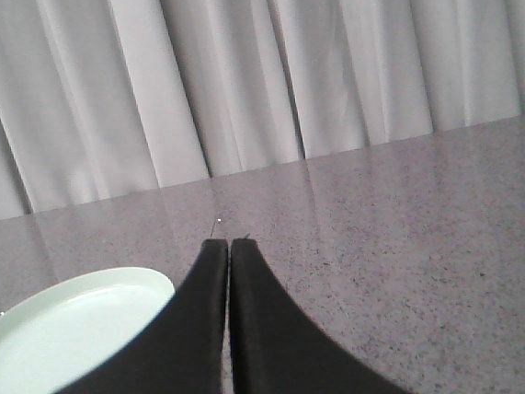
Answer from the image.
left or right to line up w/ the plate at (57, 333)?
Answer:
Left!
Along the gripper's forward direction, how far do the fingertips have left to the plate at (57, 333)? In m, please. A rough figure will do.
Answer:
0.23m forward.
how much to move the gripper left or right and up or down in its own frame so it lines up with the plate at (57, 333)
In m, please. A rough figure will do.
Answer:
0.15m left; 0.23m down.
